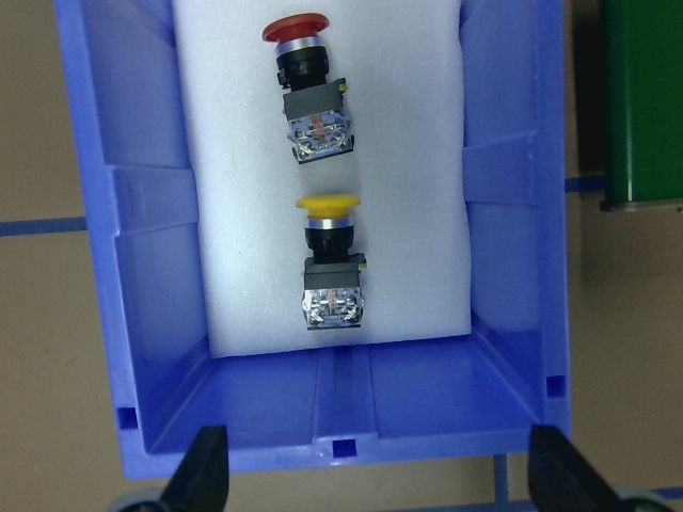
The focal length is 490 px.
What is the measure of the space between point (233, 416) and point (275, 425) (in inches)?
1.05

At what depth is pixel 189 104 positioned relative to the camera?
301 millimetres

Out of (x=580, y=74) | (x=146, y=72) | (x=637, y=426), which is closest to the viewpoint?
(x=146, y=72)

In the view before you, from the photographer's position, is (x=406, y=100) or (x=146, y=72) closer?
(x=146, y=72)

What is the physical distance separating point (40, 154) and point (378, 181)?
231 millimetres

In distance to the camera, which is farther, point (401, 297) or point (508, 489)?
point (508, 489)

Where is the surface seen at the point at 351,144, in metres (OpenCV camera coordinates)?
(0.004, -0.064, 0.280)

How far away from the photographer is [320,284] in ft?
0.94

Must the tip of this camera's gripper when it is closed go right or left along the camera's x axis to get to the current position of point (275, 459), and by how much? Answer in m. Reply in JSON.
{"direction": "left", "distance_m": 0.043}

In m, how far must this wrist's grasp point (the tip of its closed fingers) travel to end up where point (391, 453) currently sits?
0.07

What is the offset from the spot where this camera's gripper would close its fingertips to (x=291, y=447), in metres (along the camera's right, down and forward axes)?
(-0.036, 0.028, 0.062)

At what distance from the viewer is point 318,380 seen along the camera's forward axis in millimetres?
283

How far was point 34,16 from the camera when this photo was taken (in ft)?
1.06

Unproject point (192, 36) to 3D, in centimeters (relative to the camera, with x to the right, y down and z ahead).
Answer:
(-9.1, -13.2, 29.5)

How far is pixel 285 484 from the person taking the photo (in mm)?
374

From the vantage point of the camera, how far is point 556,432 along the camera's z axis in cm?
13.8

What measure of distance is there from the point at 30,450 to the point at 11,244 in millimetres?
154

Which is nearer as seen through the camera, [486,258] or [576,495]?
[576,495]

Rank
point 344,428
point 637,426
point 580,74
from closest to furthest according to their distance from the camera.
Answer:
point 344,428
point 580,74
point 637,426

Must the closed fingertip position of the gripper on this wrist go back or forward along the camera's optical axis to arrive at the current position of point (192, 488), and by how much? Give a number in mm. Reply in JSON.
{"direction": "back", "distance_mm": 48}

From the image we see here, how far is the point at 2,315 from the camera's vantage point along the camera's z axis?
352 mm

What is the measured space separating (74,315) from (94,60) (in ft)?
0.70

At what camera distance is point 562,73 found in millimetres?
198

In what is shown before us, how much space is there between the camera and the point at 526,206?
8.61 inches

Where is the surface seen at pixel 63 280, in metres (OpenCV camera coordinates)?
(-0.198, 0.015, 0.348)

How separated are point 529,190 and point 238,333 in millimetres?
200

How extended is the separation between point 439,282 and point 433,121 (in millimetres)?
101
